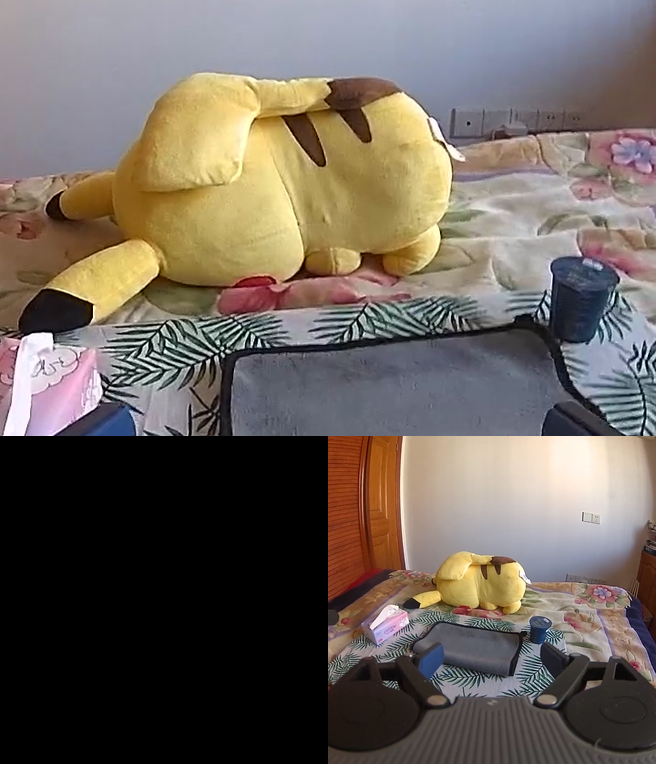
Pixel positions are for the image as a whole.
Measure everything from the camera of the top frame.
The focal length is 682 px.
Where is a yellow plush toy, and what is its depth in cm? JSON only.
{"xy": [284, 189], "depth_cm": 70.0}
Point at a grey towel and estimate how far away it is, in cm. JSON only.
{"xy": [393, 407], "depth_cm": 50.6}
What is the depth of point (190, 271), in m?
0.68
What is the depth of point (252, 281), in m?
0.70
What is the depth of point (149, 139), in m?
0.64
